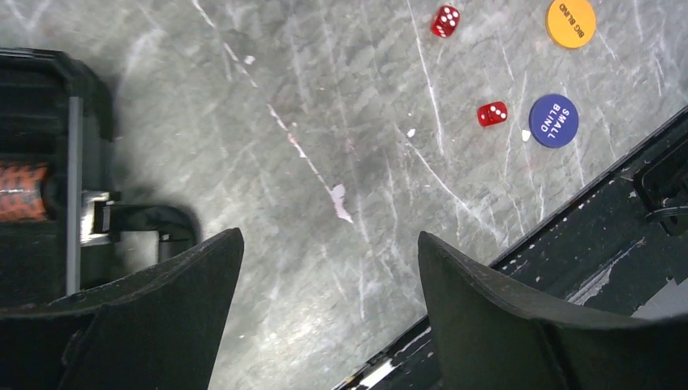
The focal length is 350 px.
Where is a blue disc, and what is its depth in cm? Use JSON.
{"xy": [552, 118], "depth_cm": 30.9}
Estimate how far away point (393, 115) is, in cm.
29.2
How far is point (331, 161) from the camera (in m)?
0.285
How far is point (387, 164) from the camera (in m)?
0.292
